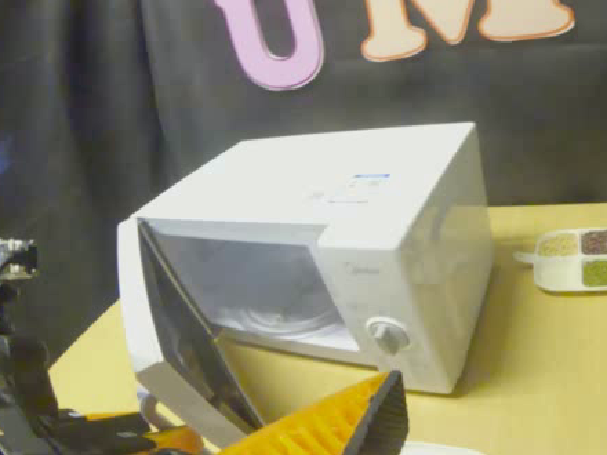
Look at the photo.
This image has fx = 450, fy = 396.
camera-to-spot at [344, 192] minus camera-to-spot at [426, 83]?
-0.24 m

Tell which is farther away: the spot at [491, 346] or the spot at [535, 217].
The spot at [535, 217]

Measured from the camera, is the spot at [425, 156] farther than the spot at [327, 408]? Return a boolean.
True

